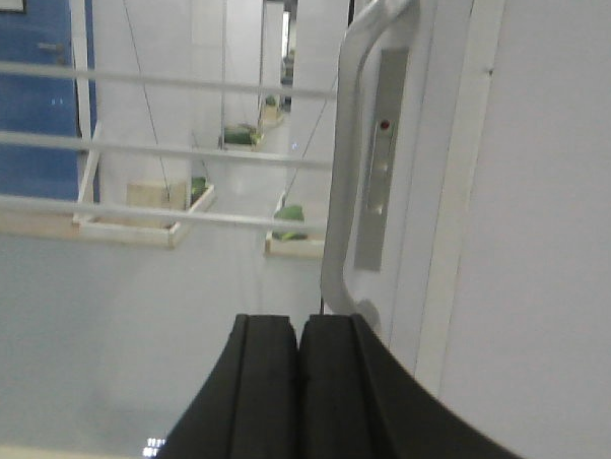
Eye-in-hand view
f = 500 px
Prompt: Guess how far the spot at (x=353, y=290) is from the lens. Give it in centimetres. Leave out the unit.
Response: 49.7

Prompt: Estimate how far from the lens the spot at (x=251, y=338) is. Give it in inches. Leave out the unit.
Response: 4.0

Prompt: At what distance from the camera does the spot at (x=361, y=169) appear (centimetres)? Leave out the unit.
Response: 46.6

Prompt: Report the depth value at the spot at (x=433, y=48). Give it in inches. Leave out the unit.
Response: 17.9

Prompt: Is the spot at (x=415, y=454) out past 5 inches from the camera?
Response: no

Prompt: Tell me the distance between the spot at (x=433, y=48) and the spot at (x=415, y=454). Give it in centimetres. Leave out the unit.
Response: 44.2

